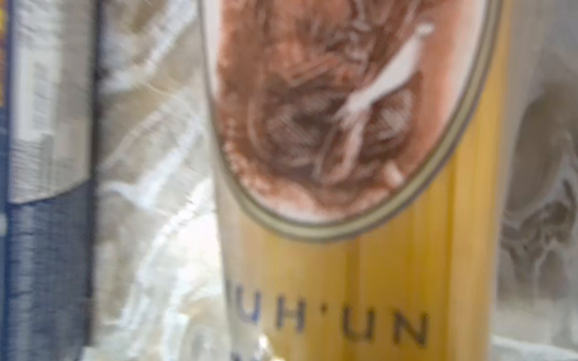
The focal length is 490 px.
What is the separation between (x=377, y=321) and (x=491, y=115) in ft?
0.077

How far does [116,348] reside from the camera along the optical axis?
0.594ft

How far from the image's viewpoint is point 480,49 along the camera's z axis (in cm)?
4.7

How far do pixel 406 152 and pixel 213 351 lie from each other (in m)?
0.134

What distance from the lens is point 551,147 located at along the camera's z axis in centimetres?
11.8

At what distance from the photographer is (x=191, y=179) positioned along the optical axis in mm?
156

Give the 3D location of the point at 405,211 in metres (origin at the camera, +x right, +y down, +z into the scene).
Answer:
(0.012, 0.003, 0.051)

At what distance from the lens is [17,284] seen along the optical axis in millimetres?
147

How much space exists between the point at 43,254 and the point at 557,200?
138 mm

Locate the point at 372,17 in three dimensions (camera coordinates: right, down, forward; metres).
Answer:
(0.009, -0.016, 0.048)

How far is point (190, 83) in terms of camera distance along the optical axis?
14.7 cm

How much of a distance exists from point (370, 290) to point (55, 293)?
0.128 meters

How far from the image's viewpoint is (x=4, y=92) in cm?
13.0

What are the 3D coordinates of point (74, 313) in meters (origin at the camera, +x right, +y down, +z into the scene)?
(-0.062, 0.035, 0.167)

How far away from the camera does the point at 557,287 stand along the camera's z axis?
127 mm

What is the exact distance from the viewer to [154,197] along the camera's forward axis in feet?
0.530
